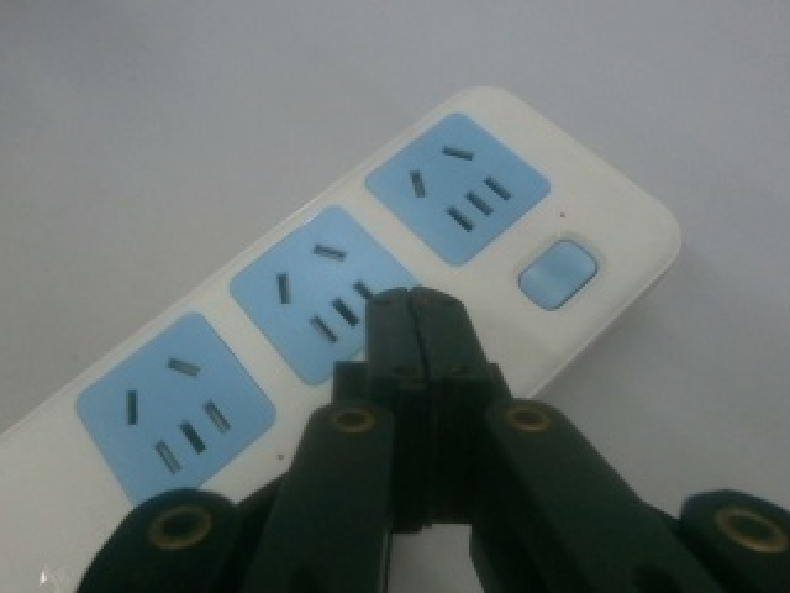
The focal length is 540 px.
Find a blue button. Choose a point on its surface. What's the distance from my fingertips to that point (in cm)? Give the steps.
Where the fingertips would meet: pixel (404, 327), depth ≈ 11.2 cm
Blue button: pixel (564, 268), depth ≈ 12.2 cm
Ahead = object depth - fingertip depth = 12.2 - 11.2 = 1.0 cm
Right of the fingertips ≈ 3.7 cm
Down from the fingertips ≈ -1.3 cm
Straight-line distance = sqrt(ahead^2 + right^2 + down^2) = sqrt(1.0^2 + 3.7^2 + (-1.3)^2) = 4.0 cm
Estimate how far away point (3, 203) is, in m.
0.18
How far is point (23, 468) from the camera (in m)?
0.11
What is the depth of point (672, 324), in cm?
14.4
